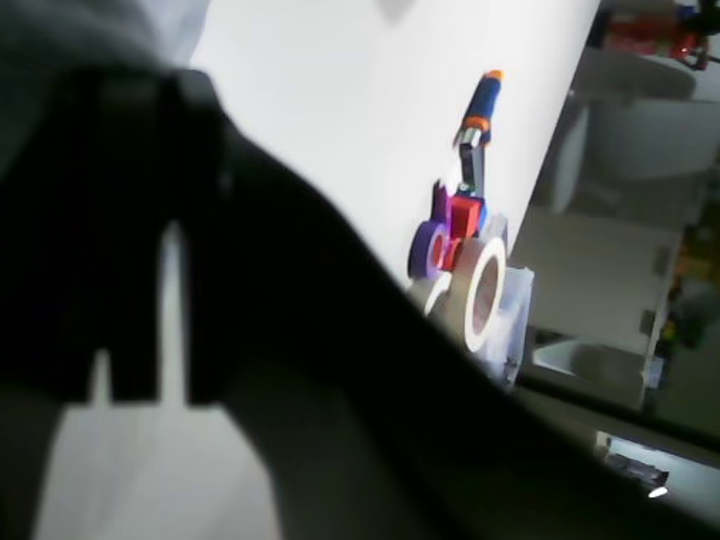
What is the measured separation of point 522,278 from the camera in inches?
40.21

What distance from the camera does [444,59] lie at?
70.3 cm

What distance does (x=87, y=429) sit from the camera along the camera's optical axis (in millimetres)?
321

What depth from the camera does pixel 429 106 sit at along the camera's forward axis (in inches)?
27.58

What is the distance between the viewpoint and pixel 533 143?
1.27 metres

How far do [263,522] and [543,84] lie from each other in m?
0.87

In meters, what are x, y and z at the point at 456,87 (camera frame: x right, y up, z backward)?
(0.087, 0.173, -0.769)

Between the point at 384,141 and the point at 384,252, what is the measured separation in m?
0.11

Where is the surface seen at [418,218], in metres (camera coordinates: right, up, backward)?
(0.049, 0.049, -0.754)

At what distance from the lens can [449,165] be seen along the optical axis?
819 millimetres

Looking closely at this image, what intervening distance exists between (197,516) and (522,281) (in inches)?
25.35

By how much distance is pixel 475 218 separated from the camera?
2.734 ft

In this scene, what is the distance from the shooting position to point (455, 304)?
828 millimetres

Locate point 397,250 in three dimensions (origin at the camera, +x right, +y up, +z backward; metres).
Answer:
(0.028, 0.019, -0.716)

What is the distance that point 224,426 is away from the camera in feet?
1.51
